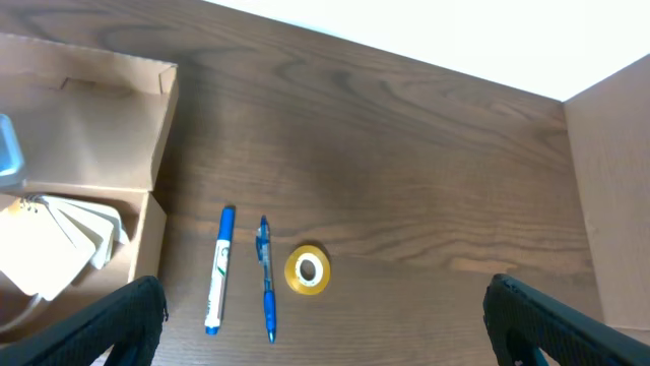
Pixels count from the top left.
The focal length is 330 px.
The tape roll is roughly 5.4 centimeters across.
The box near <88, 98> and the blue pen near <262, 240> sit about 23.8 centimeters from each other.
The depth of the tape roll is 40.3 centimeters.
